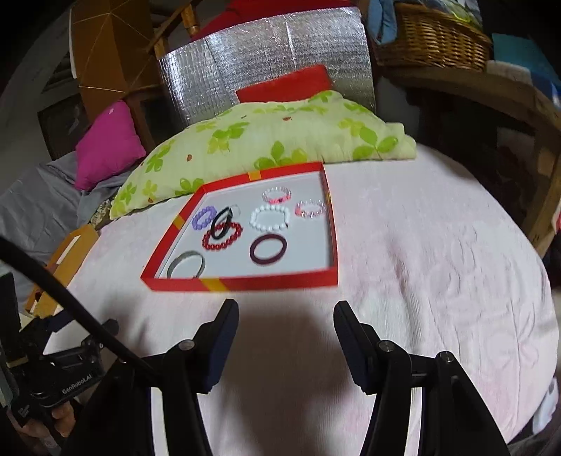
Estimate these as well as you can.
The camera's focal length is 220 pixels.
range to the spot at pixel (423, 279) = 0.20 meters
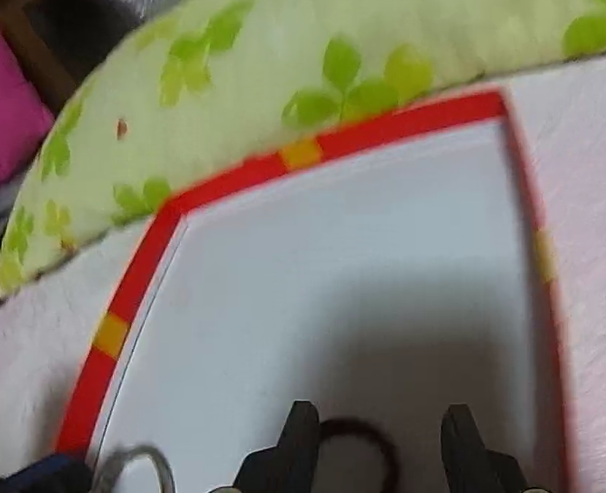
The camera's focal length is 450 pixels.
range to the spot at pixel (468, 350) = 0.17 meters
